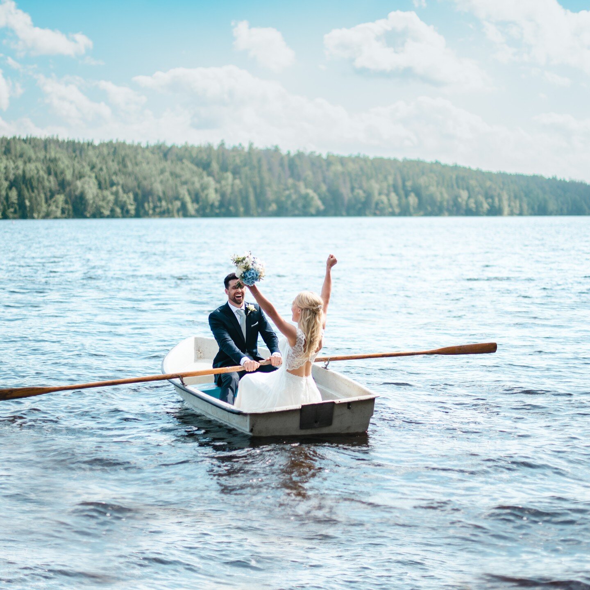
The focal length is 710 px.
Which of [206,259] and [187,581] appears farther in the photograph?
[206,259]

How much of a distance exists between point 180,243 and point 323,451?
5078cm

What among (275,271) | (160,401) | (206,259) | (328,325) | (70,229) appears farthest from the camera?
(70,229)

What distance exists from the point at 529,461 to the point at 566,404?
2637mm

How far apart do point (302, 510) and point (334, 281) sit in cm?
2269

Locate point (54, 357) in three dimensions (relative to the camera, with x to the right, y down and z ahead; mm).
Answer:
(-4416, 1139, 13070)

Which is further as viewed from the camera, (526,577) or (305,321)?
(305,321)

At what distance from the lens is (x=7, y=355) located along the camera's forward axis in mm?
13250

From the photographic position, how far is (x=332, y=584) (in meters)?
4.93

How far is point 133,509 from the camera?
618 cm

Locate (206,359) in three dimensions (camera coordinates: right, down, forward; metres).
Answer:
(-1.42, 1.03, 11.42)

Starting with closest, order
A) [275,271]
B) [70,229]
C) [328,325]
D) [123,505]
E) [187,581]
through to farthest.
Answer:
1. [187,581]
2. [123,505]
3. [328,325]
4. [275,271]
5. [70,229]

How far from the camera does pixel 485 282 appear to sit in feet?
89.7

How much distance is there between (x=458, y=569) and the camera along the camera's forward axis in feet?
16.8

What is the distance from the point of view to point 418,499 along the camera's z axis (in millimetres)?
6355

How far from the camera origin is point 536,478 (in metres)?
6.83

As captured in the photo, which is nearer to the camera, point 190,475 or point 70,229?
point 190,475

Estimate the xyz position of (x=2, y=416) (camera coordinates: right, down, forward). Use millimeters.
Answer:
(-3756, 1564, 9141)

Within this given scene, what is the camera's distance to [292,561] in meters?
5.24

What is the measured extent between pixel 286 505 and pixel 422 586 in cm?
167

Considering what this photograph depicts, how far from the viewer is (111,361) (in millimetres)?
12750

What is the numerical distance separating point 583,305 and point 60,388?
53.0ft

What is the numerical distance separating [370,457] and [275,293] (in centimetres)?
1747
